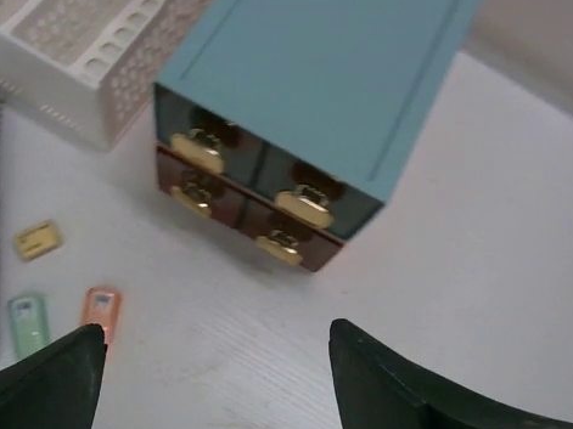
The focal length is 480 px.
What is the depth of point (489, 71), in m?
0.525
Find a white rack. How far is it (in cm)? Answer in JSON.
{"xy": [78, 45], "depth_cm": 45.8}
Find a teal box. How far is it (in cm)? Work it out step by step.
Location: (297, 94)
Edges: (206, 13), (426, 114)
Size in pixels = sqrt((426 - 206)**2 + (114 - 13)**2) = 242 px
Actual size ~ 15.8 cm
Distance = focal length * actual size / size in pixels = 480 * 15.8 / 242 = 31.3 cm
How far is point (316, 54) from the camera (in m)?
0.315
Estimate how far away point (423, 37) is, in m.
0.331
